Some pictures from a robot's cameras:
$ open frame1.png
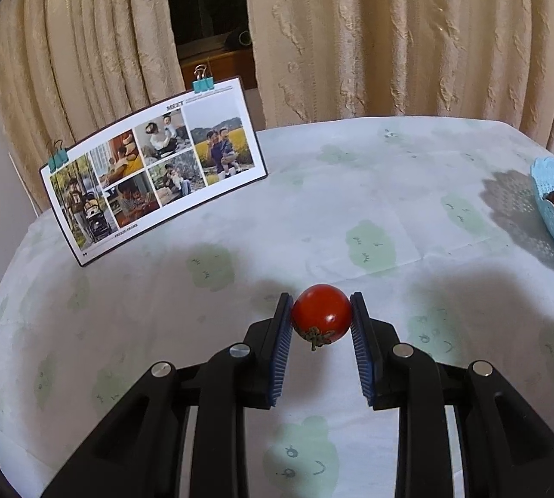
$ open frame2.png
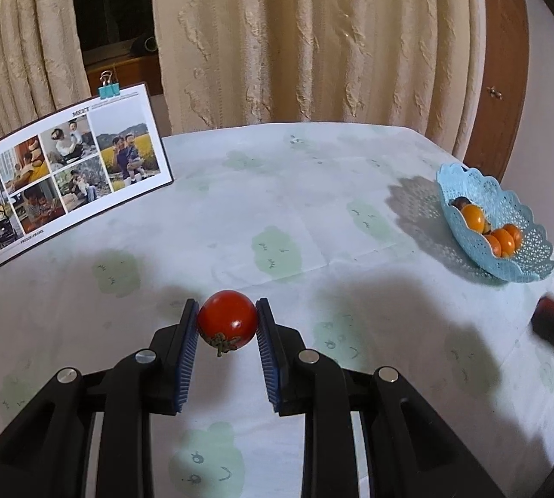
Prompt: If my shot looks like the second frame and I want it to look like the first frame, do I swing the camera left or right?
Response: Left.

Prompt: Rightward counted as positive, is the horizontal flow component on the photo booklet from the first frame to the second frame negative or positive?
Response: Negative.

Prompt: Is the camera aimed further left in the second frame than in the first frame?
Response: No.

